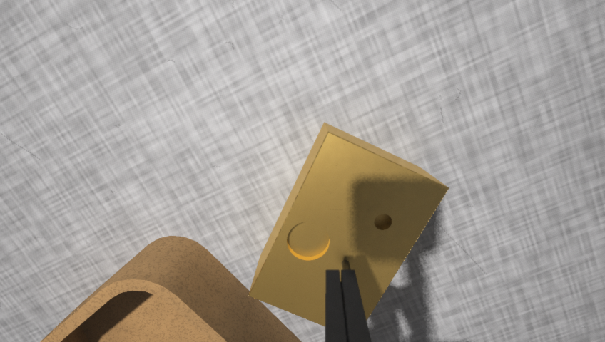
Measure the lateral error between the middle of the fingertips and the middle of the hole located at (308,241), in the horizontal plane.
0.015 m
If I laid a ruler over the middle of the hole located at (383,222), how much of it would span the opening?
0.010 m
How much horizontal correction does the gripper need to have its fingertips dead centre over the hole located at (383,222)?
0.031 m
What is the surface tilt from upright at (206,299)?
0°
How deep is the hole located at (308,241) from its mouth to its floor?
0.004 m
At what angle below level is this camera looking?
75°
